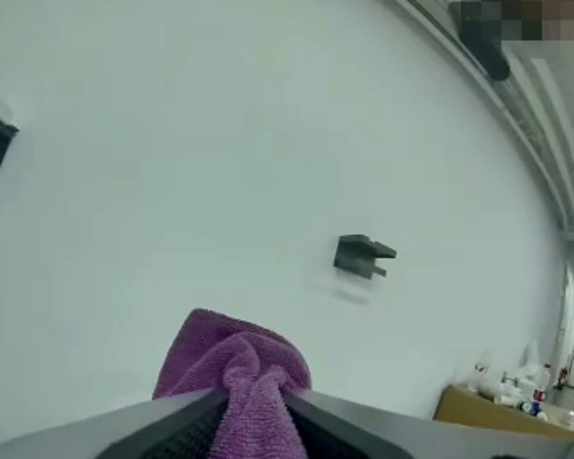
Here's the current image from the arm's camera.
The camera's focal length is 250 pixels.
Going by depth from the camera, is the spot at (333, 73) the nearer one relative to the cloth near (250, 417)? No.
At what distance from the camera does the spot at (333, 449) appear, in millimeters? 61 mm.
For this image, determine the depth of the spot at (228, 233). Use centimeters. 64.4 cm.
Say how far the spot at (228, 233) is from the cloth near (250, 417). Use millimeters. 585 mm.
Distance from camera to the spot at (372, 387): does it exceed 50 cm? Yes.
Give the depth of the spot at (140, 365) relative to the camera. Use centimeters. 49.8 cm.
